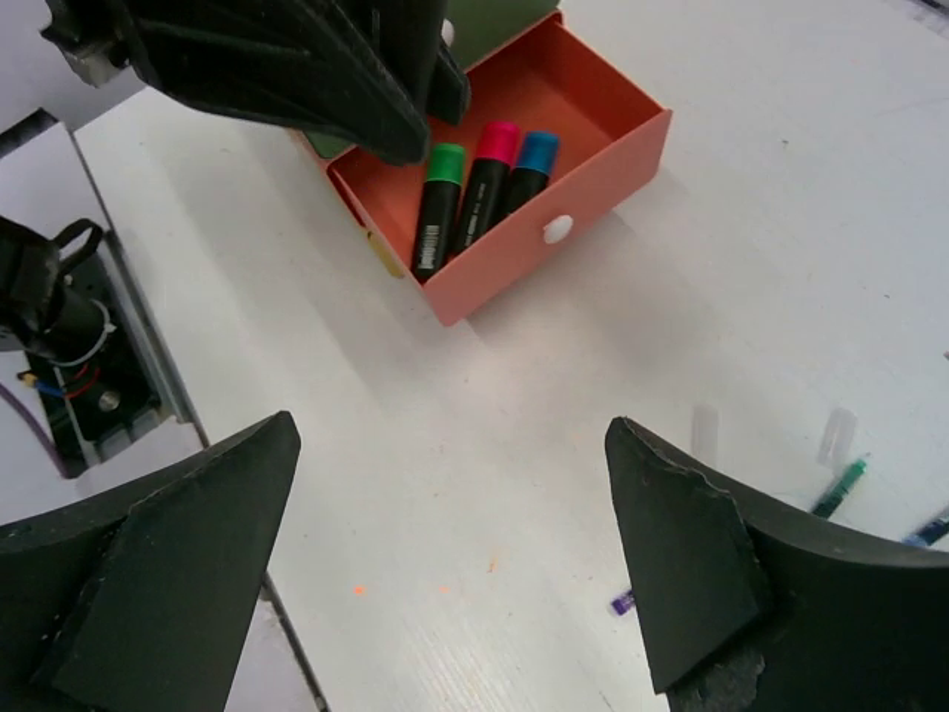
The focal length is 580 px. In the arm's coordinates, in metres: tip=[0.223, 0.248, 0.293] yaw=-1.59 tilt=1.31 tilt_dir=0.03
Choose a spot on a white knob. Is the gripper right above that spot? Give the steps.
White knob: at (558, 229)
Going straight down, the gripper lands at: (536, 551)
Offset right in the picture ≈ 0.030 m
Offset up in the picture ≈ 0.176 m
Picture right, in the arm's axes = (cos(yaw), sin(yaw)) = (cos(-1.59), sin(-1.59)) = (-0.019, -1.000)
Picture up, in the arm's axes = (-sin(yaw), cos(yaw)) = (1.000, -0.019)
Move = offset right × picture right + offset up × picture up = 0.030 × (-0.019, -1.000) + 0.176 × (1.000, -0.019) = (0.175, -0.033) m
New position = tip + move = (0.223, 0.248) + (0.175, -0.033) = (0.398, 0.215) m
Length of the move = √(0.175² + (-0.033)²) = 0.178 m
Lined up (within 0.02 m)? 0.178 ≥ 0.02, so no
